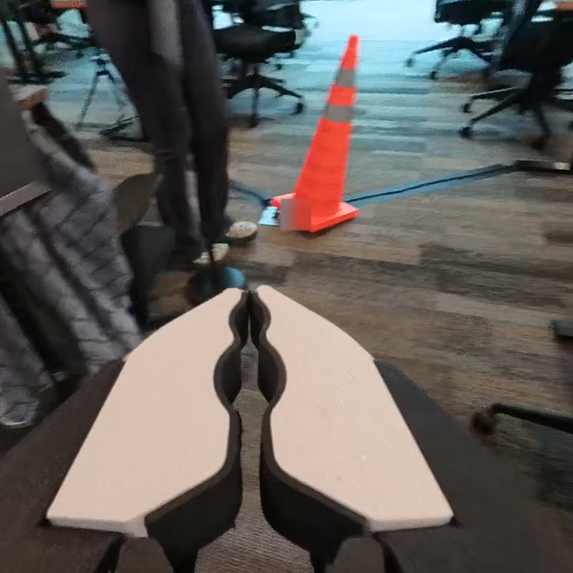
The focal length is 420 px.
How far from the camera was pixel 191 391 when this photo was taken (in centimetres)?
8.4

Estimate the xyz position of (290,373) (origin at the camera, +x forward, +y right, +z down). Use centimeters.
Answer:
(9.1, 0.0, 2.0)

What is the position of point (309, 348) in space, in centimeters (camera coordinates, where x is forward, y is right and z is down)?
(9.9, 0.5, 1.5)

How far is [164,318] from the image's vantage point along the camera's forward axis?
1.389 meters

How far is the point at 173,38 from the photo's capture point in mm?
1166

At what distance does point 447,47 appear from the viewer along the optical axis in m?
3.768

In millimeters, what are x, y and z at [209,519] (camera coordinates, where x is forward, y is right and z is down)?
(67, -13, 40)

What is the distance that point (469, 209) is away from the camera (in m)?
2.108

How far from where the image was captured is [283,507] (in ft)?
0.225

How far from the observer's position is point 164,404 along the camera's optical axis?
80 mm

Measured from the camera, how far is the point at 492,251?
185.9cm

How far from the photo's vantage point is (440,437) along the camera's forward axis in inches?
3.05
